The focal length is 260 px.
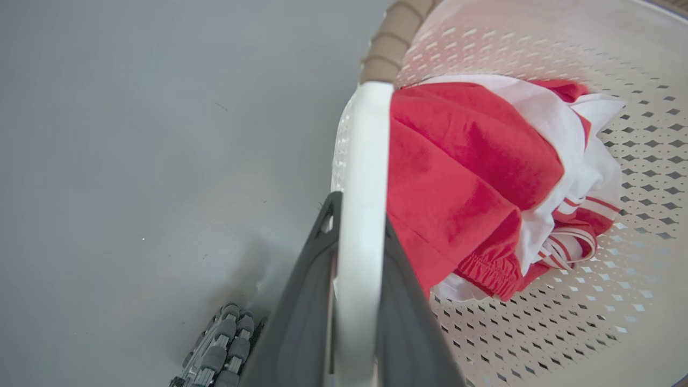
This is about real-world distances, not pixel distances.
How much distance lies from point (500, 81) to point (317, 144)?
24.0 centimetres

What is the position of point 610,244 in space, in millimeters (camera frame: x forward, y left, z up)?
(219, -237, -54)

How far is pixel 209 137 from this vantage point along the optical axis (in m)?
0.340

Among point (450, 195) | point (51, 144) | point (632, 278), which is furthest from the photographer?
point (51, 144)

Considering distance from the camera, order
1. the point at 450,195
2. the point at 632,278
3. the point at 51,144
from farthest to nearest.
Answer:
the point at 51,144 → the point at 632,278 → the point at 450,195

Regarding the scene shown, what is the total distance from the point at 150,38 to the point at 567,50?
41.8cm

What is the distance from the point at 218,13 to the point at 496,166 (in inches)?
14.27

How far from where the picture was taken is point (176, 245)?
355mm

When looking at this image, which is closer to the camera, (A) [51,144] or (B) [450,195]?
(B) [450,195]

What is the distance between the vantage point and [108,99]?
0.309m

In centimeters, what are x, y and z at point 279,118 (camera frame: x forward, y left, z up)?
(35.6, 8.6, 9.0)

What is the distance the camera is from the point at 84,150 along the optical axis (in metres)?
0.311

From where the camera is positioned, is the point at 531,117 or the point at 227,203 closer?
the point at 531,117

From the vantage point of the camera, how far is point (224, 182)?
0.353 meters

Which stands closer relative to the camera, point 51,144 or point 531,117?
point 531,117

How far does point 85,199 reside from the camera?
1.046 feet

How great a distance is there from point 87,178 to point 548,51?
0.484 m

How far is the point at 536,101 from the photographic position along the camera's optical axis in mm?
173

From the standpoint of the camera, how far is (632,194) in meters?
0.207

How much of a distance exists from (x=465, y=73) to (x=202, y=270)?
402 mm

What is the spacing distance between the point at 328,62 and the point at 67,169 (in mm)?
360

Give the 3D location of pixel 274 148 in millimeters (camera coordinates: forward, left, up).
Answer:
(360, 94, 49)

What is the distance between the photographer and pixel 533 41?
0.496ft
